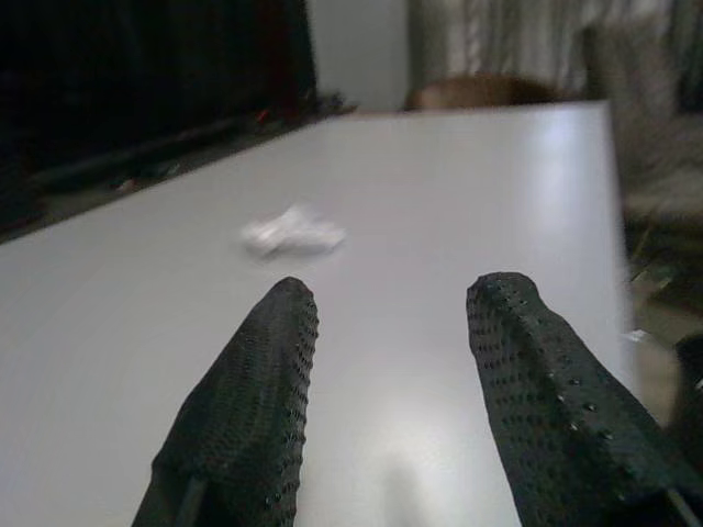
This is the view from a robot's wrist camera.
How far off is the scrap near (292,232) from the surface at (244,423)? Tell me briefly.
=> Around 37 centimetres.
